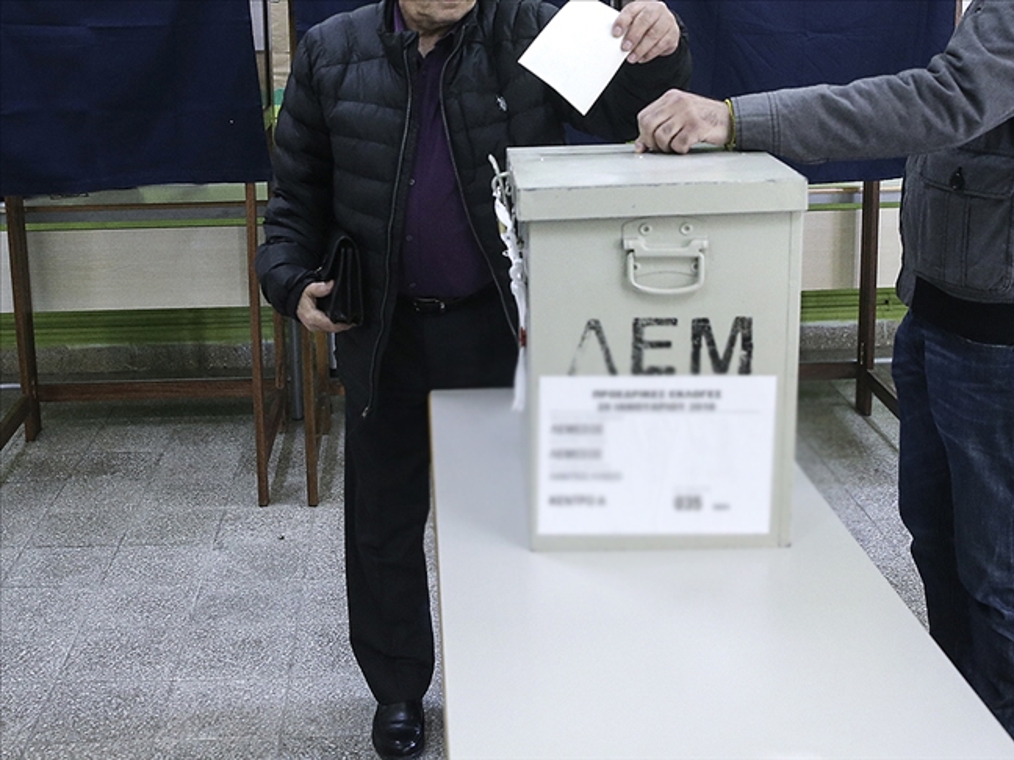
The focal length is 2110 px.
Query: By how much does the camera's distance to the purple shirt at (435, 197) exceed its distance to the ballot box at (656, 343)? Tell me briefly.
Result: I'd say 1.13m.
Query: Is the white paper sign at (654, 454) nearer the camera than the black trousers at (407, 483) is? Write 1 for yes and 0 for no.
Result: 1
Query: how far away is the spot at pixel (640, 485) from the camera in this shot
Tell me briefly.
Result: 2.70m from the camera.
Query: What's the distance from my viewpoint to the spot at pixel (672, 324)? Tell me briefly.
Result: The camera is 2.68m from the spot at pixel (672, 324).
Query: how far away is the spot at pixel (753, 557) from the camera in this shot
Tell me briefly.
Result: Looks like 2.84m.
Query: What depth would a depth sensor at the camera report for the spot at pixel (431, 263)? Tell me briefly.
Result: Looks like 3.84m.
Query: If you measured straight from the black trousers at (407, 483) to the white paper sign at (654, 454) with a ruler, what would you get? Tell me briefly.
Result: Looks like 1.59m.
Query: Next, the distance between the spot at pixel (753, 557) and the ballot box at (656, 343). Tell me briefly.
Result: Best guess: 0.36m.
